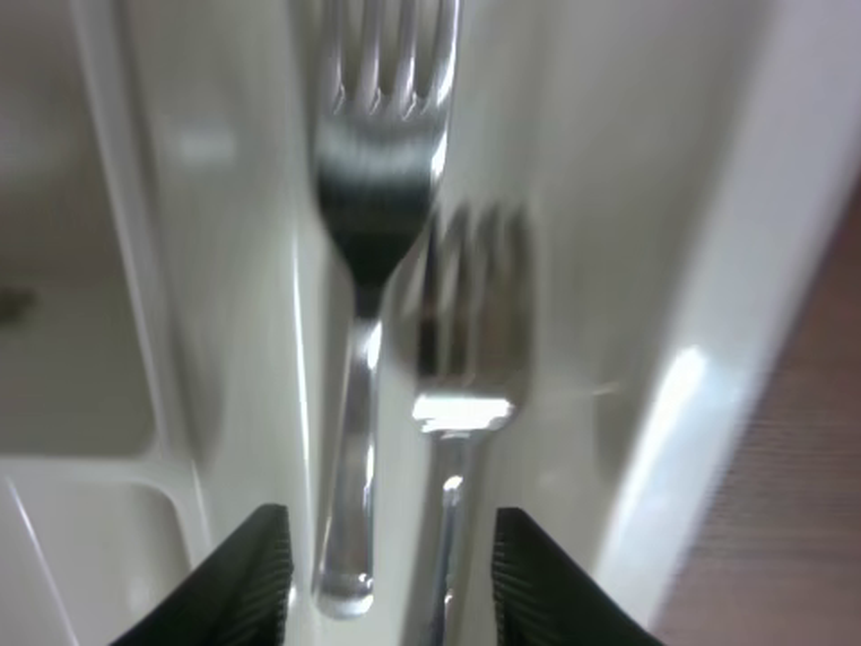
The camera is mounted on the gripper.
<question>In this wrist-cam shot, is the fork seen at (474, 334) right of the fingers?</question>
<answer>Yep.</answer>
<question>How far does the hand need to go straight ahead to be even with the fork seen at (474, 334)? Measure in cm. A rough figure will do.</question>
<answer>4 cm.</answer>
